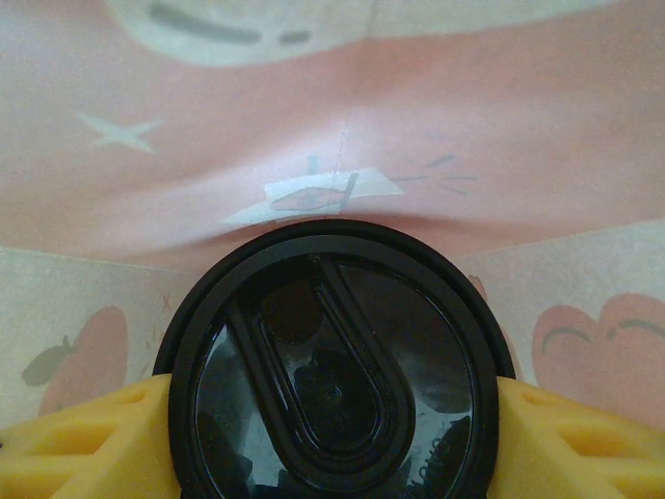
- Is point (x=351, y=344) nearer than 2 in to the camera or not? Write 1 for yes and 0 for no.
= 0
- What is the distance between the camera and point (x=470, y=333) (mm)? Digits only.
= 86
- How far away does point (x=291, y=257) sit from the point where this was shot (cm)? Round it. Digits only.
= 9
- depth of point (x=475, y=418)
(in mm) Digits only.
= 82
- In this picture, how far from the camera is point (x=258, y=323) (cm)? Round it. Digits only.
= 9
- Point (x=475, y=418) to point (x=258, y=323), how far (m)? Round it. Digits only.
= 0.05
